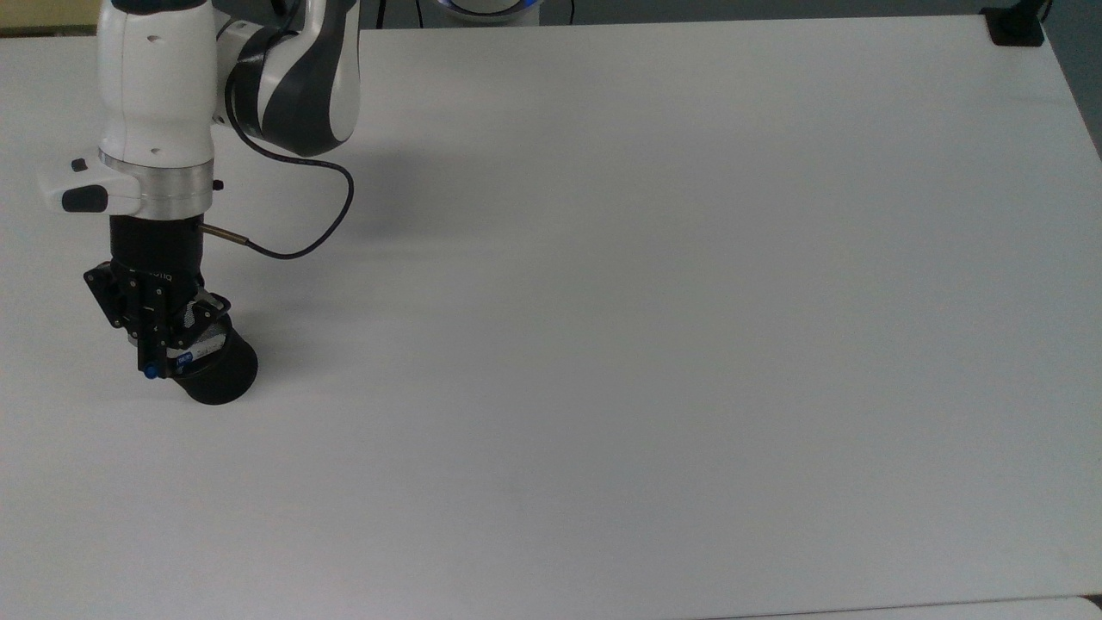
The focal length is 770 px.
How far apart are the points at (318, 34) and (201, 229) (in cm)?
20.0
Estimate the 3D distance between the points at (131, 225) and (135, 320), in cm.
11.7
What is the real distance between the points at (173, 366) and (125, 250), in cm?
13.8
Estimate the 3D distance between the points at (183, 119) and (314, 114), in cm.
10.2
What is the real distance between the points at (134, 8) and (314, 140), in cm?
16.6
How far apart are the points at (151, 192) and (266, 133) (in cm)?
11.0
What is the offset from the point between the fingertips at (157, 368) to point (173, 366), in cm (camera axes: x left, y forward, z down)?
-2.2, -1.2, -0.3
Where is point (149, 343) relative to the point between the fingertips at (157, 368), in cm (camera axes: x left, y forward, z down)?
0.0, -1.5, -2.6
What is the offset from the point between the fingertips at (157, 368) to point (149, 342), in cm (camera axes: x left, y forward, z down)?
-0.1, -1.6, -2.7
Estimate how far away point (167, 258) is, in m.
0.659
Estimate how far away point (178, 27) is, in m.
0.569
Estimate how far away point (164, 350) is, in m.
0.728
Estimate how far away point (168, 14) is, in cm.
56.3
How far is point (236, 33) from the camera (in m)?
0.652
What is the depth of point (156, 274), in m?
0.663
